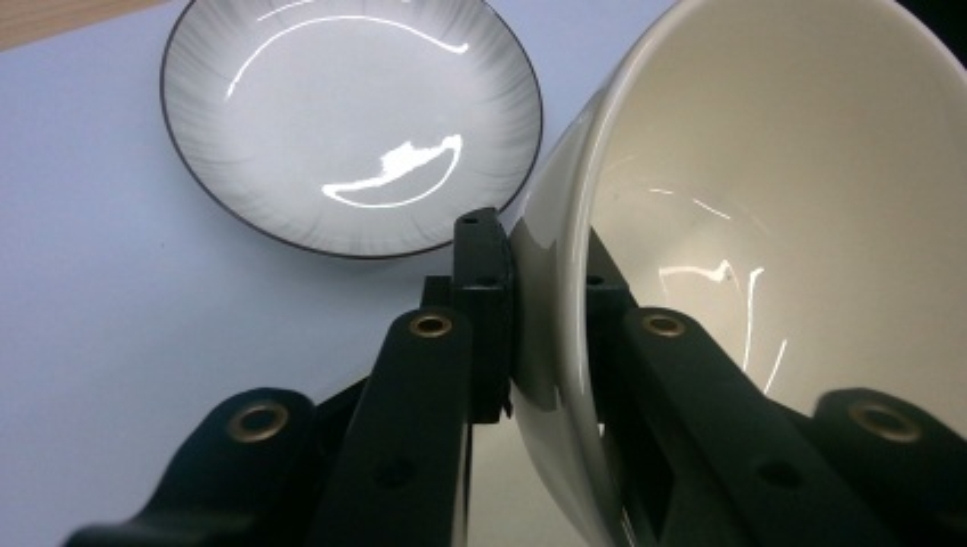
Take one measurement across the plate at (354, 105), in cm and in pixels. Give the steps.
True size ≈ 17.3 cm
Edge pixels: (169, 128), (541, 128)
Size in the image = 541 − 169 = 372 px
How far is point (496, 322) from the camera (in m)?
0.082
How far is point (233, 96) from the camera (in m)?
0.244
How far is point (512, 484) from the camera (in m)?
0.224
